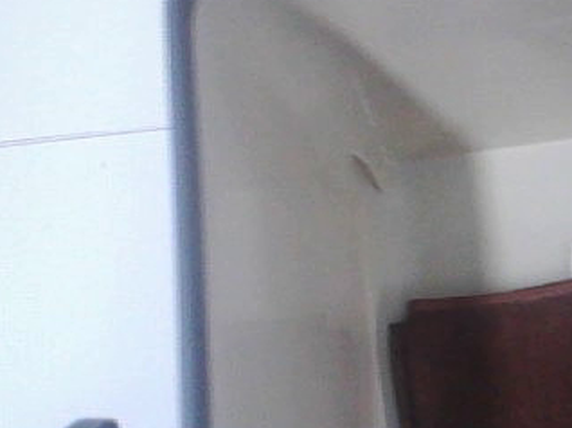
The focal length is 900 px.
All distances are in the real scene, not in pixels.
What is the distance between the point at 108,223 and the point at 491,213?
20.5cm

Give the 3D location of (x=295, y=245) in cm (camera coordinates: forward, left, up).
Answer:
(33.6, -0.4, -1.2)

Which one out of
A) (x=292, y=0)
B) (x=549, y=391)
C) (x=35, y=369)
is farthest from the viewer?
(x=35, y=369)

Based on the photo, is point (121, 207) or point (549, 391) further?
point (121, 207)

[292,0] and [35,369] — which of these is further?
[35,369]

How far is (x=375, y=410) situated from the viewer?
0.417m

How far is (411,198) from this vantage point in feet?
1.449

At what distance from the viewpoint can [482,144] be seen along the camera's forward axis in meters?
0.432

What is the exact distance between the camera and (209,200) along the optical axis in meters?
0.258

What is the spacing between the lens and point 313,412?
0.324 meters

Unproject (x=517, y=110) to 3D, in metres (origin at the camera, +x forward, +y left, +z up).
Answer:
(0.403, -0.105, 0.047)

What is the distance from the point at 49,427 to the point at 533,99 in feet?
0.942

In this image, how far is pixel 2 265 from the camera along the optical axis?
50.5 centimetres

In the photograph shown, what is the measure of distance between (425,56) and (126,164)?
209 mm

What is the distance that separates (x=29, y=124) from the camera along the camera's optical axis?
0.532 meters

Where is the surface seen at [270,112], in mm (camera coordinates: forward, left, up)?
(323, 5, 36)

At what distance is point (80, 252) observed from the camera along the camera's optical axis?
0.494 metres

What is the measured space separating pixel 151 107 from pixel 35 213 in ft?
0.280

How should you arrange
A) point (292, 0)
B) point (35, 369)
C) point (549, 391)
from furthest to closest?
point (35, 369), point (549, 391), point (292, 0)

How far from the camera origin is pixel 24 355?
1.589ft

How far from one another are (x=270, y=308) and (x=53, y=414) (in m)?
0.218

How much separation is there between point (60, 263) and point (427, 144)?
0.207 meters

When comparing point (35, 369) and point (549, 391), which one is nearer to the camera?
point (549, 391)
